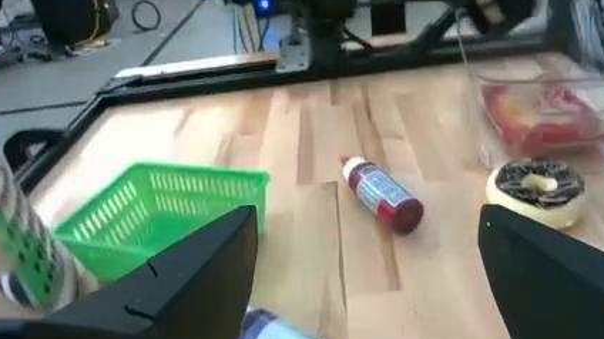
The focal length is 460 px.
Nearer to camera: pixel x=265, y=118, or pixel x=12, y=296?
Pixel x=12, y=296
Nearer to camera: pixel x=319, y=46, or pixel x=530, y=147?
Pixel x=530, y=147
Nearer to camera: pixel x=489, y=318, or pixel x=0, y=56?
Pixel x=489, y=318
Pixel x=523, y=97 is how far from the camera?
415 mm
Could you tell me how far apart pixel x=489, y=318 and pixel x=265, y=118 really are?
400 mm
